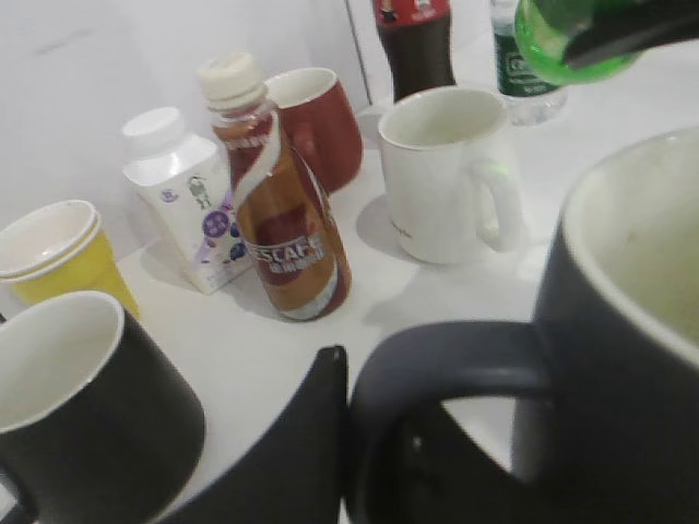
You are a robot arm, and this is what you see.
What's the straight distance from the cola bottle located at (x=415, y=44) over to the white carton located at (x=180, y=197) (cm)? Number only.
22.0
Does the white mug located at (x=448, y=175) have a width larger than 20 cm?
nope
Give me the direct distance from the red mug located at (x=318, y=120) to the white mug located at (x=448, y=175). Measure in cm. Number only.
15.3
